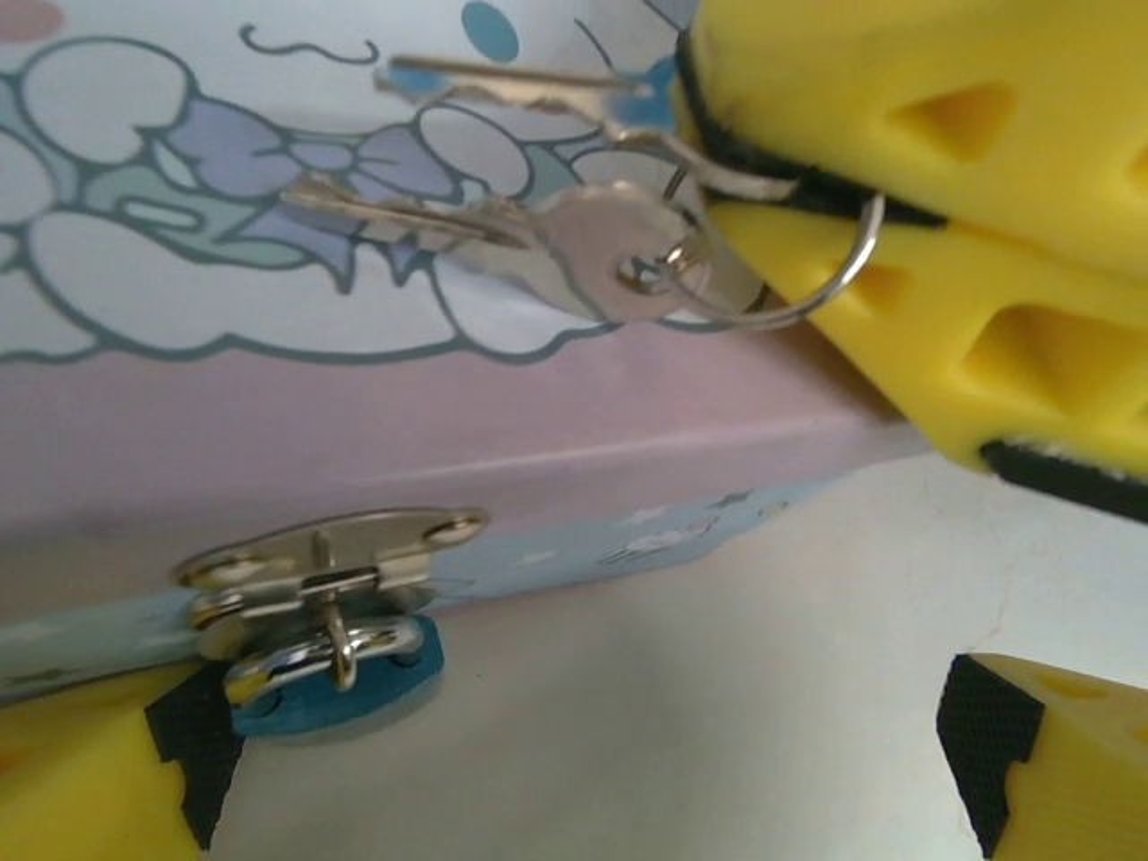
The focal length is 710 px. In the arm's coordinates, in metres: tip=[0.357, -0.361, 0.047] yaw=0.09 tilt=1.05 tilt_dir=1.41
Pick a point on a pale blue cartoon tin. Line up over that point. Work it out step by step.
Pale blue cartoon tin: at (361, 451)
Spot straight below the gripper: (525, 715)
Error right in the image ~ -0.037 m
Error up in the image ~ 0.004 m
Image right, in the arm's axes = (cos(yaw), sin(yaw)) = (cos(0.09), sin(0.09)) = (0.996, 0.090)
Image up, in the arm's axes = (-sin(yaw), cos(yaw)) = (-0.090, 0.996)
Move = error right * image right + error up * image up = -0.037 * (0.996, 0.090) + 0.004 * (-0.090, 0.996) = (-0.037, 0.001) m
Goal = tip + move = (0.357, -0.361) + (-0.037, 0.001) = (0.320, -0.360) m
Length of the move = sqrt((-0.037)**2 + 0.001**2) = 0.037 m
Lined up before moving (within 0.02 m)? 0.037 >= 0.02, so no
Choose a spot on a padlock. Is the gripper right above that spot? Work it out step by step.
Padlock: at (359, 702)
Spot straight below the gripper: (525, 715)
Error right in the image ~ -0.028 m
Error up in the image ~ -0.002 m
Image right, in the arm's axes = (cos(yaw), sin(yaw)) = (cos(0.09), sin(0.09)) = (0.996, 0.090)
Image up, in the arm's axes = (-sin(yaw), cos(yaw)) = (-0.090, 0.996)
Move = error right * image right + error up * image up = -0.028 * (0.996, 0.090) + (-0.002) * (-0.090, 0.996) = (-0.028, -0.005) m
Goal = tip + move = (0.357, -0.361) + (-0.028, -0.005) = (0.329, -0.366) m
Length of the move = sqrt((-0.028)**2 + (-0.005)**2) = 0.028 m
Lined up (within 0.02 m)? 0.028 >= 0.02, so no
